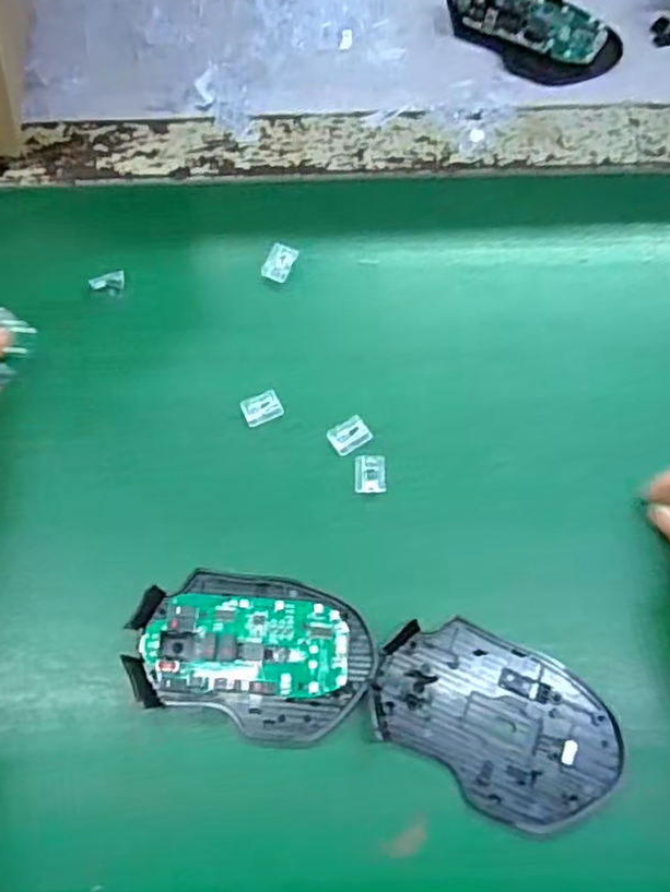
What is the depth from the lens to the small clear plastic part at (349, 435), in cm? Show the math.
Edges: (331, 447), (367, 425)
True span across the view ≈ 2.3 cm
Apparent span = sqrt((367 - 331)^2 + (447 - 425)^2) = 42 px
Focal length ≈ 700 px
Distance = focal length * true span / apparent span = 700 * 2.3 / 42 = 38.3 cm
